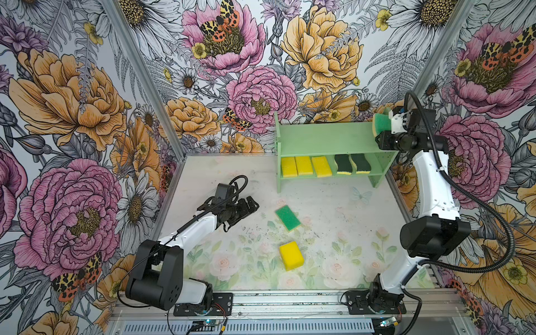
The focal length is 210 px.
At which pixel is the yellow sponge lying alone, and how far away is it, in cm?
(292, 258), 83.3 cm
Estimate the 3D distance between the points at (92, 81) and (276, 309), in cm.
96.4
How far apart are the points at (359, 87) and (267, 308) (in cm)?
99.9
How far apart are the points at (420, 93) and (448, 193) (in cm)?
67.7
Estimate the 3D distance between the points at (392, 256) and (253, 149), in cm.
87.4
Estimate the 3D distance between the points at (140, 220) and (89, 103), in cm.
48.0
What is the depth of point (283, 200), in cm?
104.5
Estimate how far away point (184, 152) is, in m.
1.275
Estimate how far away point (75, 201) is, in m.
0.603
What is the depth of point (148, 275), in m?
0.427
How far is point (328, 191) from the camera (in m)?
1.084
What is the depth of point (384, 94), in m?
1.015
